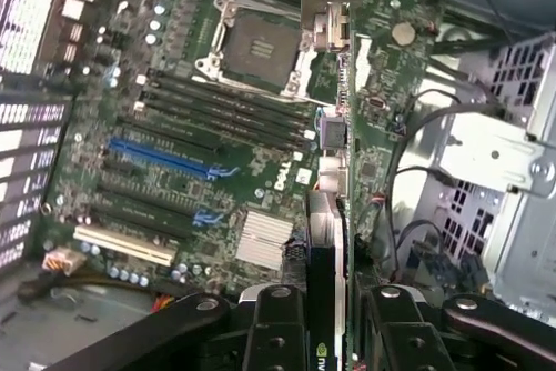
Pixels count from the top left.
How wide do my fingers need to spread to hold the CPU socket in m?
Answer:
0.086 m
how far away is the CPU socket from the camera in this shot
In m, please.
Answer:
0.379 m
